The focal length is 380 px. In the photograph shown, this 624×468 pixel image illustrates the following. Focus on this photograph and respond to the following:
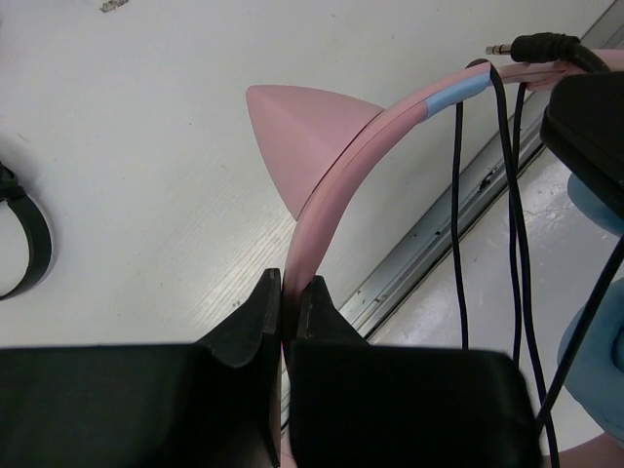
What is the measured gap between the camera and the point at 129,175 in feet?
1.325

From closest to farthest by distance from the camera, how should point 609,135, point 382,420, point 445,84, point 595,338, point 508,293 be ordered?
point 382,420, point 609,135, point 445,84, point 595,338, point 508,293

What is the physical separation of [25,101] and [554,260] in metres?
0.570

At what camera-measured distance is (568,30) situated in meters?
0.355

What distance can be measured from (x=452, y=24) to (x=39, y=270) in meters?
0.489

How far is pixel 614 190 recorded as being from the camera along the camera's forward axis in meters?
0.090

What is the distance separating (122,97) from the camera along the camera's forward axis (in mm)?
399

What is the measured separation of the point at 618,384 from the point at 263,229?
1.004ft

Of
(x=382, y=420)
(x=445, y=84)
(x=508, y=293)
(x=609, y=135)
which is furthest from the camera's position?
(x=508, y=293)

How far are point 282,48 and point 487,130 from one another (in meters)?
0.217

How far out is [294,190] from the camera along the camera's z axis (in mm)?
131

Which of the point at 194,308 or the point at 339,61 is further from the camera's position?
the point at 194,308

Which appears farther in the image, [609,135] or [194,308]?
[194,308]

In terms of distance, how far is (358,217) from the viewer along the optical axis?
0.385 metres

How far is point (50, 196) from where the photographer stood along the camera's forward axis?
0.414 meters

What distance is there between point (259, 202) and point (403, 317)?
0.186 meters

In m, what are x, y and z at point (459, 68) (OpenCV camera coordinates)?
(0.142, -0.163, 0.366)

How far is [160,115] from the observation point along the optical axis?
39.7cm

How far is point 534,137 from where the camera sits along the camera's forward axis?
36.6cm

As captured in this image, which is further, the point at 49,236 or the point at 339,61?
the point at 49,236

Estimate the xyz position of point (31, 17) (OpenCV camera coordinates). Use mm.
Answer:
(-297, -234, 403)

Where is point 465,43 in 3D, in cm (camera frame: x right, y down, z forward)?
(14.7, -18.6, 36.4)

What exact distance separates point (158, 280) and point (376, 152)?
0.350m
